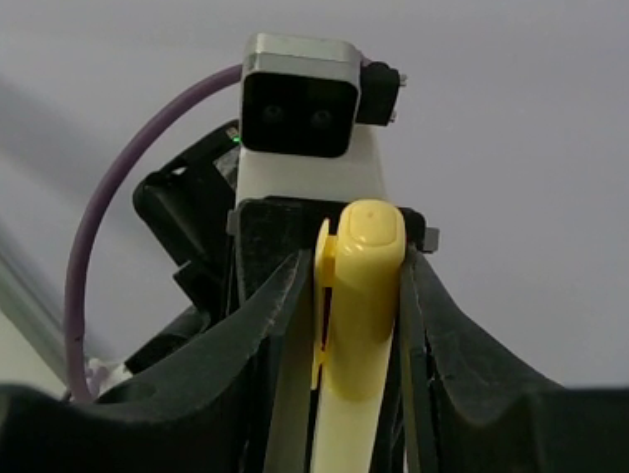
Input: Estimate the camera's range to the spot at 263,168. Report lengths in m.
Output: 0.230
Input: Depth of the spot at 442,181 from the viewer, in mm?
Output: 657
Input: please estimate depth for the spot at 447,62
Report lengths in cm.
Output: 62.6
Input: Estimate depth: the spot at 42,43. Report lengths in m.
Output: 0.719
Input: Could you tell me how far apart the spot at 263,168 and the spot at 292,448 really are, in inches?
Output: 5.2
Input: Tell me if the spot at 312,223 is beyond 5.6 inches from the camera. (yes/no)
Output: Yes.
